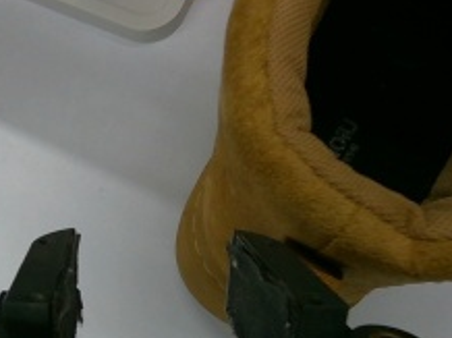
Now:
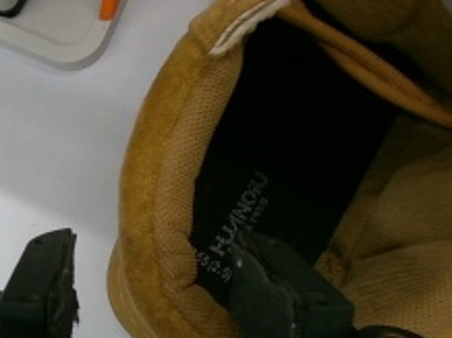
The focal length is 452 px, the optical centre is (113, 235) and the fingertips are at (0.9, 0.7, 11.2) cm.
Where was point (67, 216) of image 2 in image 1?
[135, 182]
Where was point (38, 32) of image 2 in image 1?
[117, 4]
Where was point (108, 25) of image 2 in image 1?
out of view
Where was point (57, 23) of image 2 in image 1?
out of view
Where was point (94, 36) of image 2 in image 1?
[171, 7]
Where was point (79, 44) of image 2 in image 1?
[157, 14]
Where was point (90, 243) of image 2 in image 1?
[155, 210]
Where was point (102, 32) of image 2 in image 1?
[179, 3]
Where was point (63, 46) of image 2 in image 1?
[140, 16]
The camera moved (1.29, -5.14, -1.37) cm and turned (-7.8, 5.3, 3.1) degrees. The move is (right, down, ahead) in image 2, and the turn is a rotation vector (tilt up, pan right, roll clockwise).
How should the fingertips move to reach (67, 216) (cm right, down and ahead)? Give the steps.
Same point in image 1: (135, 182)
Lens distortion: small
Without the rotation = (135, 182) rotated by (7.8, -5.3, -3.1) degrees = (88, 118)
Shift in y = 118 - 216 = -98 px
Pixels from centre = 118 - 235 = -117 px
Depth = (focal length * move down - pixels from centre * move ahead) / shift = (452 * (-5.14) - (-117) * (-1.37)) / (-98) = (-2323.28 - 160.29) / (-98) = -2483.57 / (-98) = 25.3 cm
Right of the camera = (x - centre x) * depth / focal length = (67 - 113) * 25.3 / 452 = -2.6 cm
Down from the camera = (y - centre y) * depth / focal length = (216 - 235) * 25.3 / 452 = -1.1 cm
From the fingertips = (right, down, depth) - fingertips = (-2.6, -1.1, 25.3) - (0.9, 0.7, 11.2) = (-3.5, -1.8, 14.1) cm
Would the fingertips close on that exact spot? no
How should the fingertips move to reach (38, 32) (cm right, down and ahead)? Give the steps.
Same point in image 1: (117, 4)
Lens distortion: small
Without the rotation = (117, 4) rotated by (7.8, -5.3, -3.1) degrees = (58, -80)
Shift in y = -80 - 32 = -112 px
Pixels from centre = -80 - 235 = -315 px
Depth = (focal length * move down - pixels from centre * move ahead) / shift = (452 * (-5.14) - (-315) * (-1.37)) / (-112) = (-2323.28 - 431.55) / (-112) = -2754.83 / (-112) = 24.6 cm
Right of the camera ~ -4.1 cm
Down from the camera ~ -11.2 cm
From the fingertips = (right, down, depth) - fingertips = (-4.1, -11.2, 24.6) - (0.9, 0.7, 11.2) = (-5.0, -11.9, 13.4) cm
Would the fingertips close on that exact spot? no
